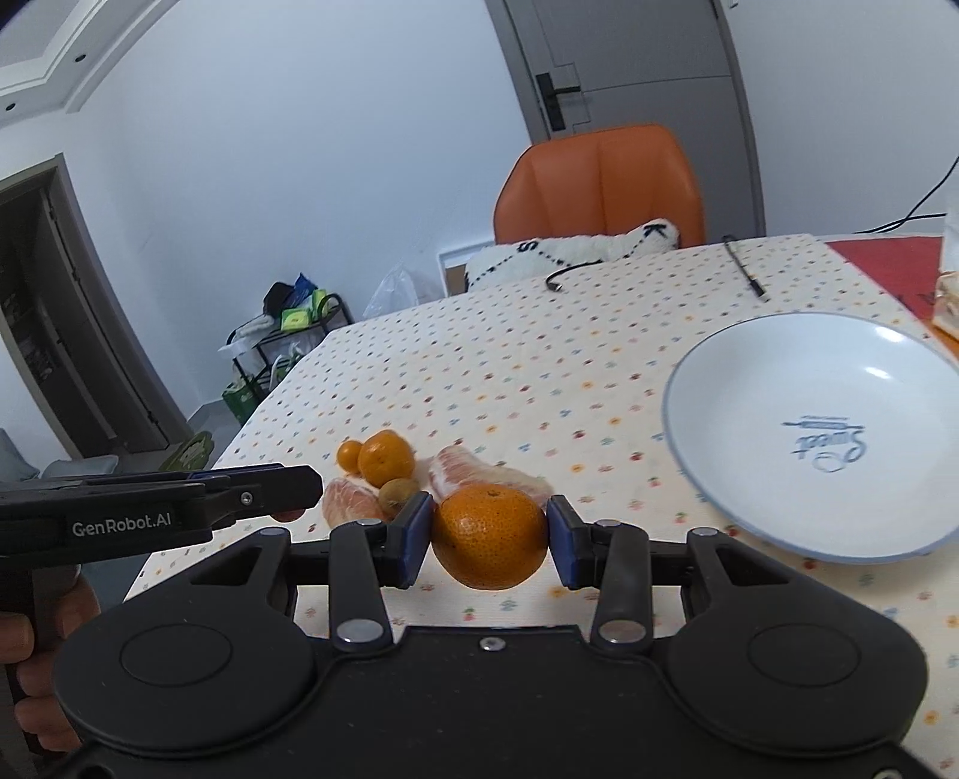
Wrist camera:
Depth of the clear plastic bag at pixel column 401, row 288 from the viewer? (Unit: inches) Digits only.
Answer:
65.9
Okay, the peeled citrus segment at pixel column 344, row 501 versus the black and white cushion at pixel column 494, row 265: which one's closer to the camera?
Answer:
peeled citrus segment
